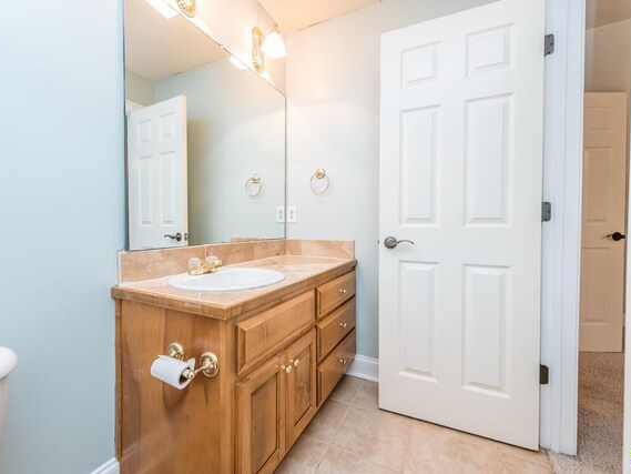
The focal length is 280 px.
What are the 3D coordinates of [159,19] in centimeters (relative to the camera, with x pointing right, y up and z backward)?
(-65, 90, -113)

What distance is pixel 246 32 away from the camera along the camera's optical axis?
1.63 metres

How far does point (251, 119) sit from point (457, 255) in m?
1.42

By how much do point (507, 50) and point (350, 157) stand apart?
0.89 meters

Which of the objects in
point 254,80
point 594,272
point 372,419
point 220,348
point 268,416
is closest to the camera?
point 220,348

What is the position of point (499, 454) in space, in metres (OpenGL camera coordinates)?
(0.81, -0.95, -1.23)

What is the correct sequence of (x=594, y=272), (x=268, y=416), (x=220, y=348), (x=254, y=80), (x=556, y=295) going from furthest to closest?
(x=594, y=272) > (x=254, y=80) > (x=556, y=295) > (x=268, y=416) > (x=220, y=348)

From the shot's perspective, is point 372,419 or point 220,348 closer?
point 220,348

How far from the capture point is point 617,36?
2151 millimetres

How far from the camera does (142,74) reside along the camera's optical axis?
42.6 inches

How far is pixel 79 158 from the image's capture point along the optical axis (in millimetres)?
899

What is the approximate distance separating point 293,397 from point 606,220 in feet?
8.72

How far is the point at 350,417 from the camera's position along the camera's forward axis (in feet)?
4.75

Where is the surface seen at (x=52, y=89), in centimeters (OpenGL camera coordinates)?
(-81, 45, -83)

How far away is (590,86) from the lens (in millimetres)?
2249

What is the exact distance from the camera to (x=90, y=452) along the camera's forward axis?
3.10 ft

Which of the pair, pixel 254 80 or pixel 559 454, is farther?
pixel 254 80

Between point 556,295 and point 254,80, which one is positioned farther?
point 254,80

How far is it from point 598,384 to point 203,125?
2.75 m

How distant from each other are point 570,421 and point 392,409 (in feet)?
2.48

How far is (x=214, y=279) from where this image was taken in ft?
3.94

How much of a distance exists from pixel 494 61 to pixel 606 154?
1.69 m

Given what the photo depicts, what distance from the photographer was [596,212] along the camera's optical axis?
2172 mm
